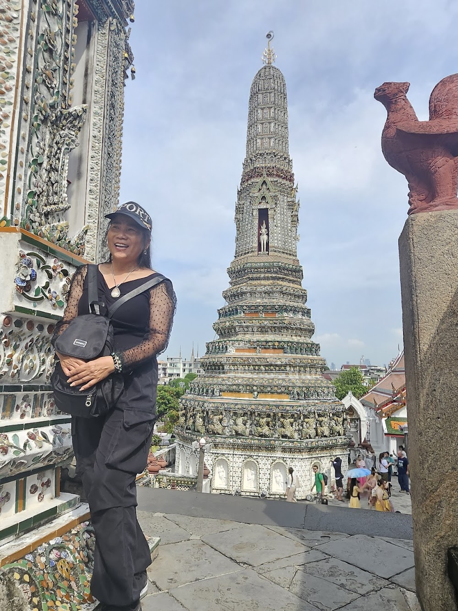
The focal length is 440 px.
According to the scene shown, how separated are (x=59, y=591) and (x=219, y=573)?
0.94m

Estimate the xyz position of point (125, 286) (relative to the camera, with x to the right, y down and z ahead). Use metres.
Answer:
(-0.47, -0.09, 2.01)

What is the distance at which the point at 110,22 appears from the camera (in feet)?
12.1

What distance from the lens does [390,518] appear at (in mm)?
3658

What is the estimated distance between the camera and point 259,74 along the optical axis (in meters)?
20.7

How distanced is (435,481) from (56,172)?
2.53 metres

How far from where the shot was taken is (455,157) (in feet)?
7.98

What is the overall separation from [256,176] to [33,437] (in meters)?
18.4

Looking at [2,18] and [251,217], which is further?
[251,217]

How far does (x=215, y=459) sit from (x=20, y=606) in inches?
529

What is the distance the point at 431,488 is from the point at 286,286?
51.0 ft

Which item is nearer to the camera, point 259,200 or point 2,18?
point 2,18

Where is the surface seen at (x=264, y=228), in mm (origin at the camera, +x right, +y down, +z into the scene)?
(1520, -3314, 19000)

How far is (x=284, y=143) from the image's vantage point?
20.0m

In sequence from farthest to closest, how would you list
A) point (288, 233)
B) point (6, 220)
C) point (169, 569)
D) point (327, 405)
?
1. point (288, 233)
2. point (327, 405)
3. point (169, 569)
4. point (6, 220)

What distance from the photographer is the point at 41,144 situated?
7.73 ft

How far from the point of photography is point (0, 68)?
7.07 ft

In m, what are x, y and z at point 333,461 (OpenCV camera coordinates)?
(3.41, 5.09, 14.52)

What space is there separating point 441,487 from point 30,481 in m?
1.96

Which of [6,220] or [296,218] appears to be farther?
[296,218]

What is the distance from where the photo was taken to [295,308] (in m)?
17.0

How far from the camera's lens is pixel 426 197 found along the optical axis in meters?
2.46

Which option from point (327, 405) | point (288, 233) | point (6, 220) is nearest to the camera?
point (6, 220)
